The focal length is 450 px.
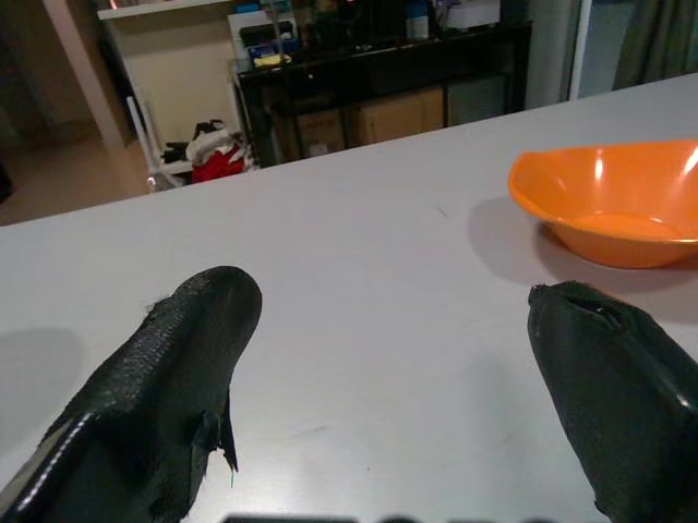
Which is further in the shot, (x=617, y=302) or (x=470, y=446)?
(x=470, y=446)

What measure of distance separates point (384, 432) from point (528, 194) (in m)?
0.241

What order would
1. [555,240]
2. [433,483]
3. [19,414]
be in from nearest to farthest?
[433,483] < [19,414] < [555,240]

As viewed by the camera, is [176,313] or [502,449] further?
[502,449]

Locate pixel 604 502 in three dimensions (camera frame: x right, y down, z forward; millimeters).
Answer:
(43, 41, 75)

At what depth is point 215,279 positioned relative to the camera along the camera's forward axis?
0.274ft

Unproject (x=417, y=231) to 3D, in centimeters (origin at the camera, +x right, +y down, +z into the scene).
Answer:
(6.3, -2.9, 43.0)

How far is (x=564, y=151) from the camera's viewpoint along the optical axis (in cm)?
41.5

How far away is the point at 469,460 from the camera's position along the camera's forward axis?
227 mm

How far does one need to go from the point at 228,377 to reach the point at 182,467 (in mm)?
20

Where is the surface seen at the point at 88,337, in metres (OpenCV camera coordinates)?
(-0.214, 0.062, 0.358)

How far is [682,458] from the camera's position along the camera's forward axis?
64 mm

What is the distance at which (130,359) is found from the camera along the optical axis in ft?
0.214

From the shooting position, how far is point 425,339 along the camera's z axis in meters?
0.304

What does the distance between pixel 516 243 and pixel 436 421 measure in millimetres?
199

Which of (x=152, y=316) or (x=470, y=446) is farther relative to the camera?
(x=470, y=446)

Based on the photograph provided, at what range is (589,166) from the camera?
0.414m

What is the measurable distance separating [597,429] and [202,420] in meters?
0.067

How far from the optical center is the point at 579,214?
41.0 centimetres

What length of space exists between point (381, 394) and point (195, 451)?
20.8cm

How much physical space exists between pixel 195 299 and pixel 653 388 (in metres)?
0.073

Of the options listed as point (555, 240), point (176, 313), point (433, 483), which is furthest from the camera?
point (555, 240)

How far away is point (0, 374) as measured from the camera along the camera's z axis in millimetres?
334
